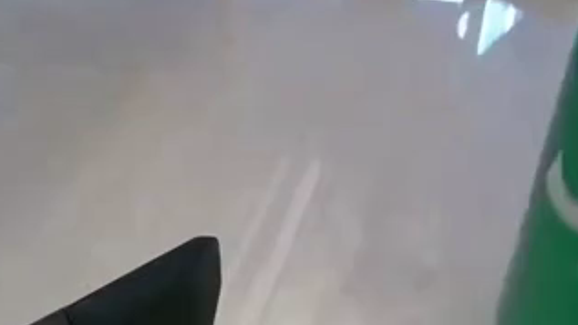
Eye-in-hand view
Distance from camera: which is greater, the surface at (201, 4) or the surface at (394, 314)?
Comparing the surface at (394, 314) and the surface at (201, 4), the more distant object is the surface at (201, 4).

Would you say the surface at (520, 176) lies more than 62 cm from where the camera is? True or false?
false

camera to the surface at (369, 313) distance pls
In camera coordinates, the surface at (369, 313) has a depth of 19.9 cm.

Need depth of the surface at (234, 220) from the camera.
The estimated depth of the surface at (234, 220) from the camera is 23.7 cm.

